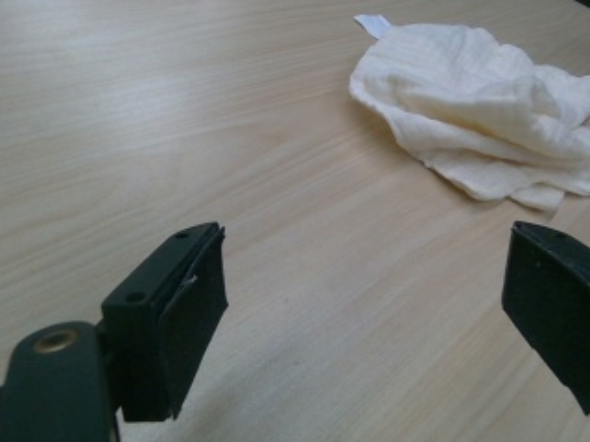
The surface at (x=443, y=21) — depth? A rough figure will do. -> 15 inches
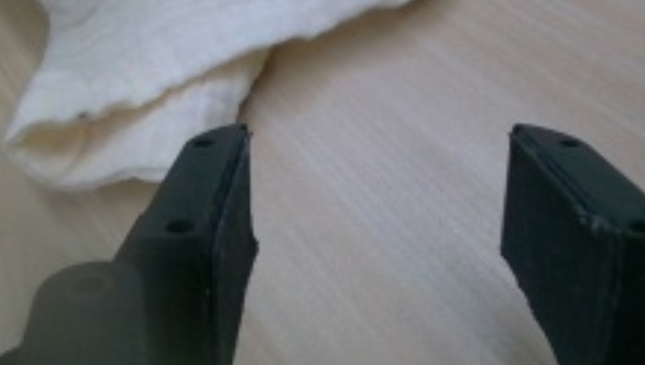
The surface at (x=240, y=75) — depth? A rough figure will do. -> 7 inches
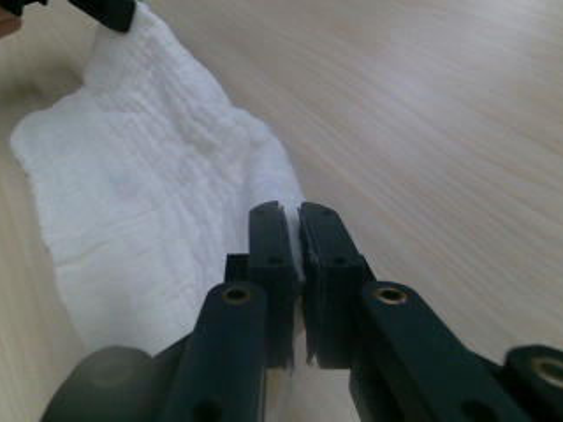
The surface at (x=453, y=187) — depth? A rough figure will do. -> 9 inches
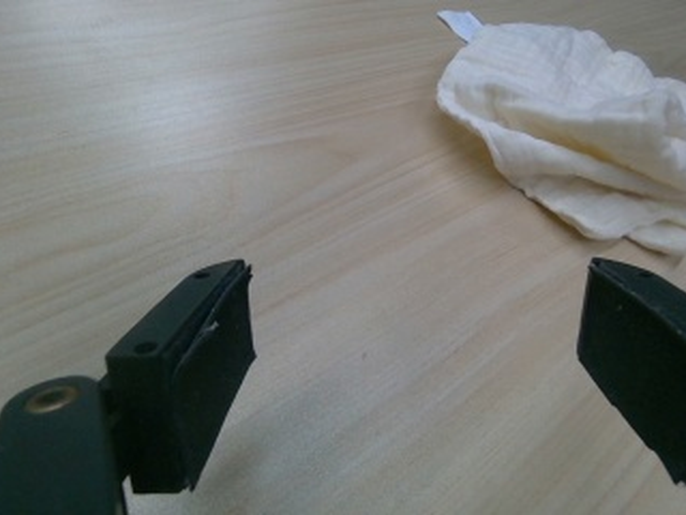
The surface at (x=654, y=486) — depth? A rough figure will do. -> 5 inches
